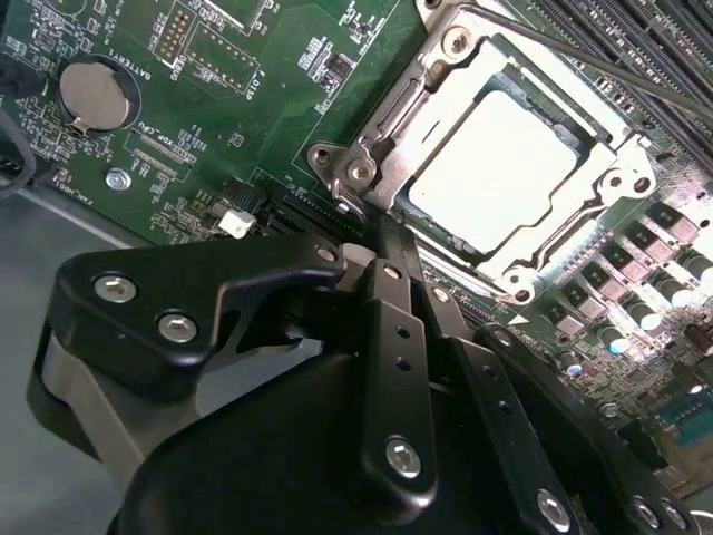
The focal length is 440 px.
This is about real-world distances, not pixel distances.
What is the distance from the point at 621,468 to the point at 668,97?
0.370 ft

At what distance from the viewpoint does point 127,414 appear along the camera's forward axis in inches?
2.57

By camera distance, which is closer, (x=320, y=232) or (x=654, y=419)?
(x=320, y=232)

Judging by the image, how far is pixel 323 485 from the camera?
6.1cm

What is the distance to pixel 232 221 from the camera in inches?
5.46

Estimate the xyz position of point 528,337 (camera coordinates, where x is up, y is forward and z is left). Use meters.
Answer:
(-0.030, 0.186, -0.074)

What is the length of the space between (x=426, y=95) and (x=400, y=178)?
1.04 inches

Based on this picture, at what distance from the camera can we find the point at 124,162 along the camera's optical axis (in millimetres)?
148

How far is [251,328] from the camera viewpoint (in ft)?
0.34

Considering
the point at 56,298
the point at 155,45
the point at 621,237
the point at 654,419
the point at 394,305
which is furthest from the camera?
the point at 654,419

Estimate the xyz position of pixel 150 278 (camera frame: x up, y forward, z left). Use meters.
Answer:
(-0.002, 0.078, 0.036)

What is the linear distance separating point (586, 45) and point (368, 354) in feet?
0.38

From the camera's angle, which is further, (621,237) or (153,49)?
(621,237)

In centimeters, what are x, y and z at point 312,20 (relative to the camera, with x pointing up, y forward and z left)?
(7.1, 12.7, 1.2)

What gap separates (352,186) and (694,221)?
0.13 meters

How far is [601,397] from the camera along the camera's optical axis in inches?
8.07

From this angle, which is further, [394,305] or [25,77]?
[25,77]

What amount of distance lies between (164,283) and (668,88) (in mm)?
153

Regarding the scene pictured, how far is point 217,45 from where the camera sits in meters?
0.13

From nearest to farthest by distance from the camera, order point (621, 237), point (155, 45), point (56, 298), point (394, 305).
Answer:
point (56, 298)
point (394, 305)
point (155, 45)
point (621, 237)

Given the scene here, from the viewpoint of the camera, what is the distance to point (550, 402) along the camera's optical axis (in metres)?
0.10

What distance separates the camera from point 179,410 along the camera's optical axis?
69 millimetres

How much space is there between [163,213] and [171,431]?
0.11 m
